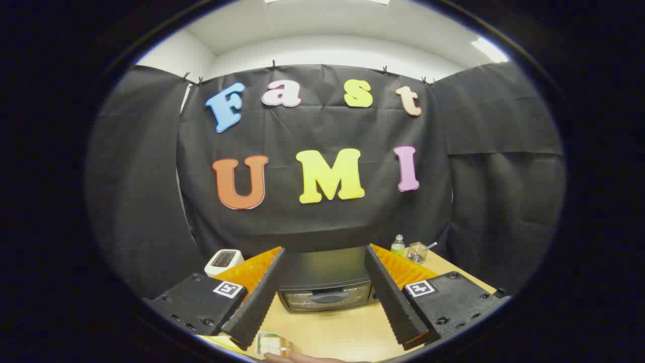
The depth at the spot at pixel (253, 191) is 76.2 cm.
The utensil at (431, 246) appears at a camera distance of 62.8 cm.
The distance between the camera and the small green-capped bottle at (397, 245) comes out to 60.4 cm.
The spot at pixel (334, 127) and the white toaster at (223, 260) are 92.2 cm apart.
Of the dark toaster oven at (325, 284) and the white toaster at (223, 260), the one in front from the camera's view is the dark toaster oven.
